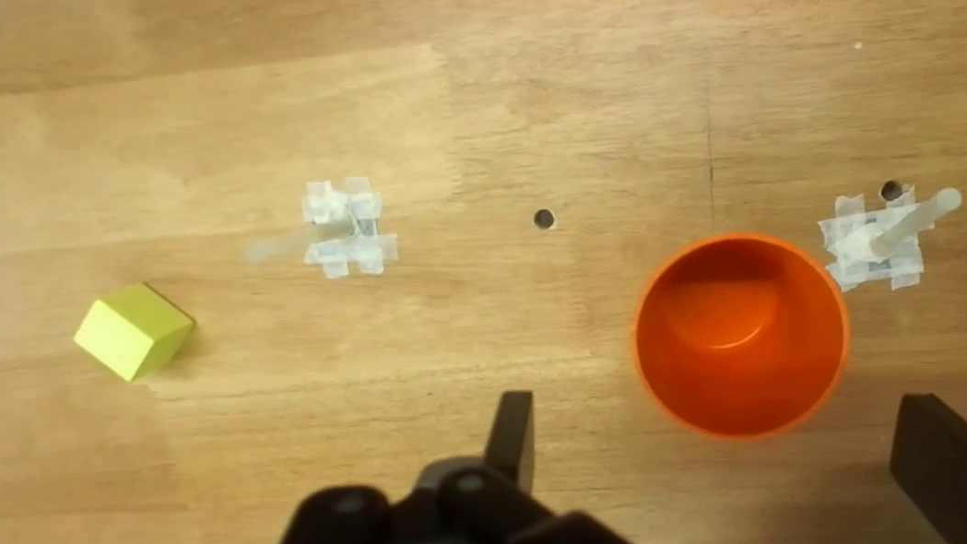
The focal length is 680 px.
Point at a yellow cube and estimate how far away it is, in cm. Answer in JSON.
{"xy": [133, 330], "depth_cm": 33.1}
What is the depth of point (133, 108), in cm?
33.2
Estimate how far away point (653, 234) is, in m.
0.319
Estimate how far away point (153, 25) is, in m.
0.321
